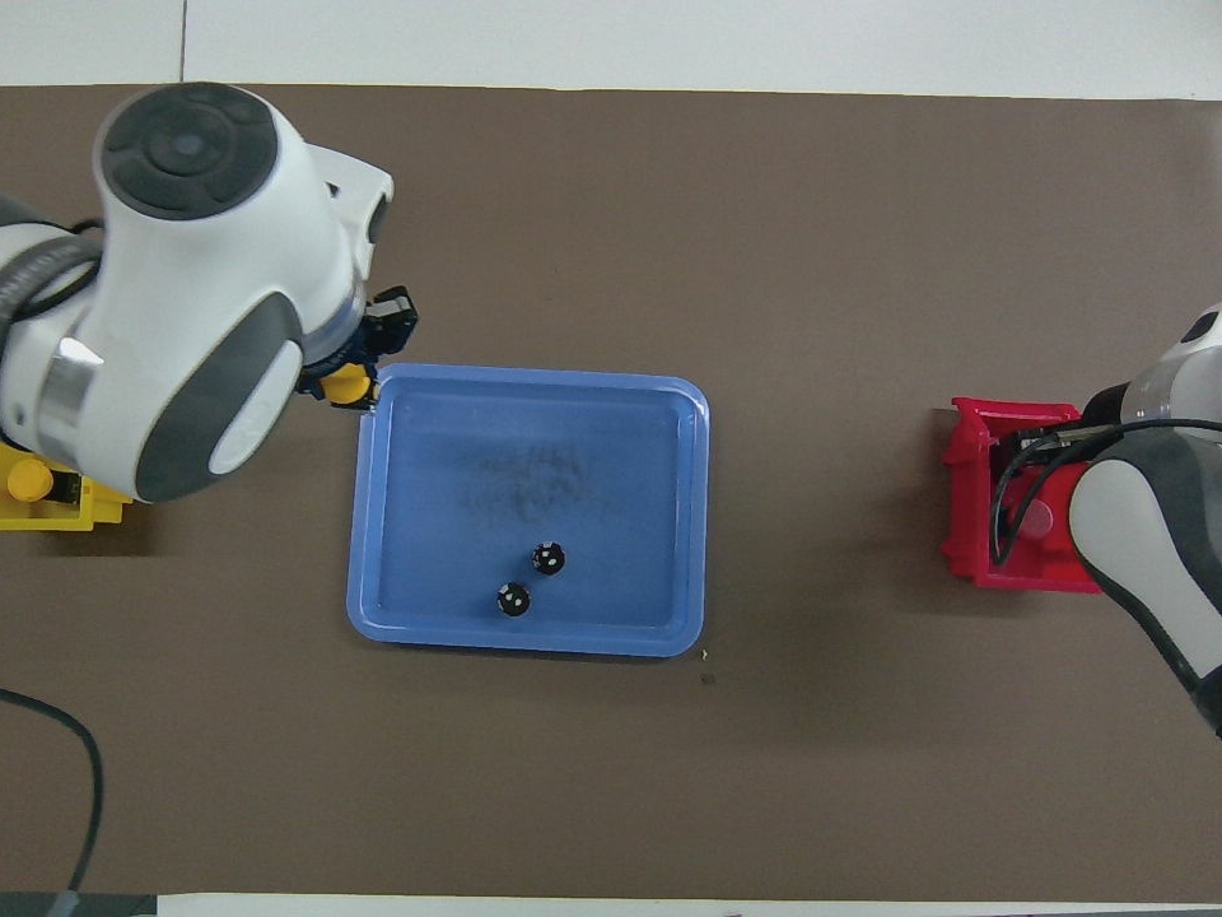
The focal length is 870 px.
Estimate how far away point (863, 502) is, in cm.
84.9
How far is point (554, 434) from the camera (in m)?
0.855
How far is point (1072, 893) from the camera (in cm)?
81.2
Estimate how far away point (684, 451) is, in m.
0.847
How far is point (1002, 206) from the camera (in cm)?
88.5
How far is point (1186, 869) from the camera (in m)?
0.810
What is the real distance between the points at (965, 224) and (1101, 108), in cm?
19.0
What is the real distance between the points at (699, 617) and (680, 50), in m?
0.581
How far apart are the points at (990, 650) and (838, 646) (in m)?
0.147
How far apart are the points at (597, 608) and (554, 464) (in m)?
0.145
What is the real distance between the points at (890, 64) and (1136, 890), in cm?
83.9
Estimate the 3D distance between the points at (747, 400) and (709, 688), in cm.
28.3
